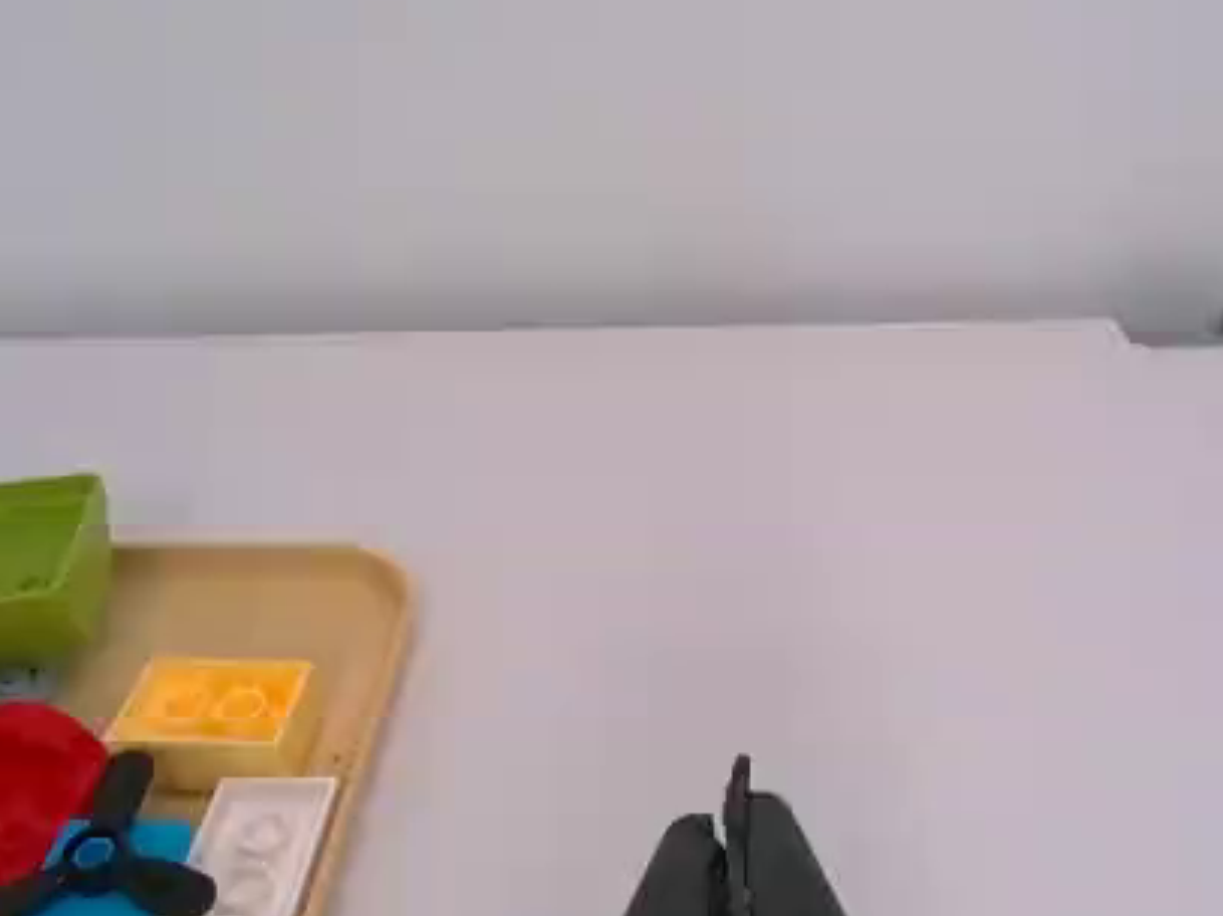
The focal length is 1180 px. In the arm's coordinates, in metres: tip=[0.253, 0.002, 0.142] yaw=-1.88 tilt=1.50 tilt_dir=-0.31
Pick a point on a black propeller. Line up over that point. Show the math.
Black propeller: at (100, 860)
Where the gripper would land: below the picture
Error right in the picture ~ -0.149 m
Error up in the picture ~ 0.126 m
Picture right, in the arm's axes = (cos(yaw), sin(yaw)) = (cos(-1.88), sin(-1.88)) = (-0.304, -0.953)
Picture up, in the arm's axes = (-sin(yaw), cos(yaw)) = (0.953, -0.304)
Move = error right * picture right + error up * picture up = -0.149 * (-0.304, -0.953) + 0.126 * (0.953, -0.304) = (0.165, 0.104) m
New position = tip + move = (0.253, 0.002) + (0.165, 0.104) = (0.418, 0.106) m
Distance to move = sqrt(0.165**2 + 0.104**2) = 0.195 m
Lined up already (within 0.02 m)? 0.195 >= 0.02, so no
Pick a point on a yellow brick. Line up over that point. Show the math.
Yellow brick: at (215, 706)
Where the gripper would land: below the picture
Error right in the picture ~ -0.143 m
Error up in the picture ~ 0.181 m
Picture right, in the arm's axes = (cos(yaw), sin(yaw)) = (cos(-1.88), sin(-1.88)) = (-0.304, -0.953)
Picture up, in the arm's axes = (-sin(yaw), cos(yaw)) = (0.953, -0.304)
Move = error right * picture right + error up * picture up = -0.143 * (-0.304, -0.953) + 0.181 * (0.953, -0.304) = (0.216, 0.081) m
New position = tip + move = (0.253, 0.002) + (0.216, 0.081) = (0.469, 0.083) m
Distance to move = sqrt(0.216**2 + 0.081**2) = 0.231 m
Lined up already (within 0.02 m)? 0.231 >= 0.02, so no
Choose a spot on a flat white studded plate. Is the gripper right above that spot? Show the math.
Flat white studded plate: at (239, 902)
Where the gripper would land: below the picture
Error right in the picture ~ -0.120 m
Error up in the picture ~ 0.126 m
Picture right, in the arm's axes = (cos(yaw), sin(yaw)) = (cos(-1.88), sin(-1.88)) = (-0.304, -0.953)
Picture up, in the arm's axes = (-sin(yaw), cos(yaw)) = (0.953, -0.304)
Move = error right * picture right + error up * picture up = -0.120 * (-0.304, -0.953) + 0.126 * (0.953, -0.304) = (0.157, 0.076) m
New position = tip + move = (0.253, 0.002) + (0.157, 0.076) = (0.410, 0.078) m
Distance to move = sqrt(0.157**2 + 0.076**2) = 0.174 m
Lined up (within 0.02 m)? 0.174 >= 0.02, so no
